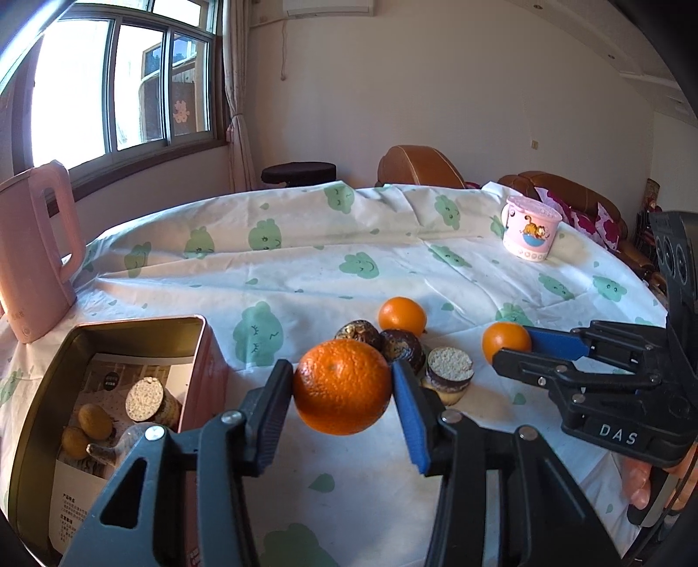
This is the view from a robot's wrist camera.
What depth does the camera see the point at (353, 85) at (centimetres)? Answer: 177.4 centimetres.
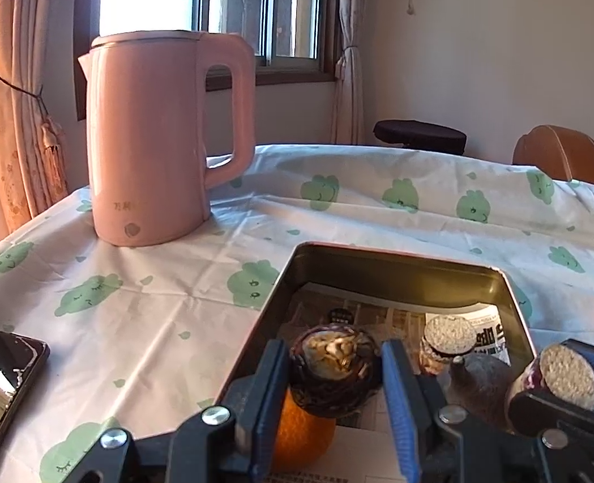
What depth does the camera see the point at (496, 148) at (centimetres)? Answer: 213.6 centimetres.
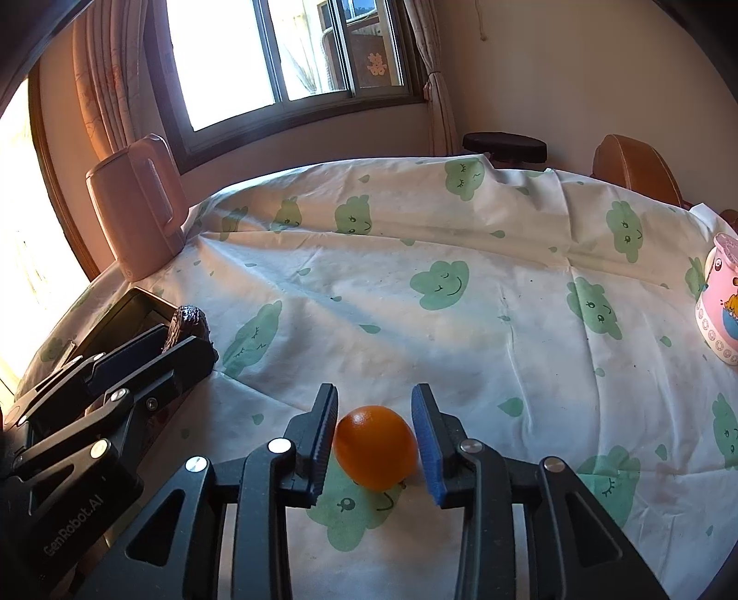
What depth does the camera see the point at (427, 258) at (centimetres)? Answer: 23.9 centimetres.
